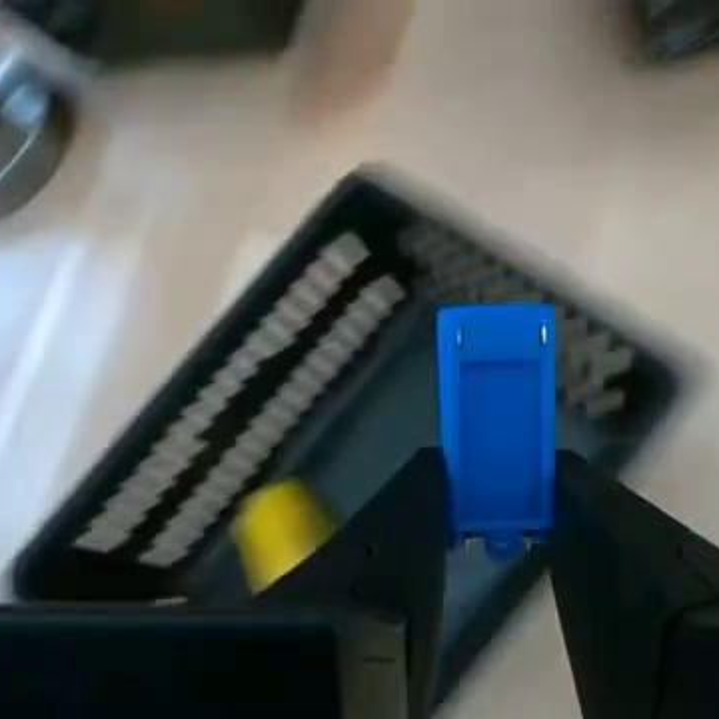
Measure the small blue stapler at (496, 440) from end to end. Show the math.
Real size ~ 3.7 cm
Edge pixels: (496, 304), (496, 558)
Size in pixels = 558 - 304 = 254 px
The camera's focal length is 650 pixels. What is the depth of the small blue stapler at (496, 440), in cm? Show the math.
Depth = focal length * real size / size in pixels = 650 * 3.7 / 254 = 9.5 cm
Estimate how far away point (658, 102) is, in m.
0.230
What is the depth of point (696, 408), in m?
0.191
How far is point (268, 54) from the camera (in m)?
0.298
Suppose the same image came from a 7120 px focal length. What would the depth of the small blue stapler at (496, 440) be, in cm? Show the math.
Depth = focal length * real size / size in pixels = 7120 * 3.7 / 254 = 103.7 cm
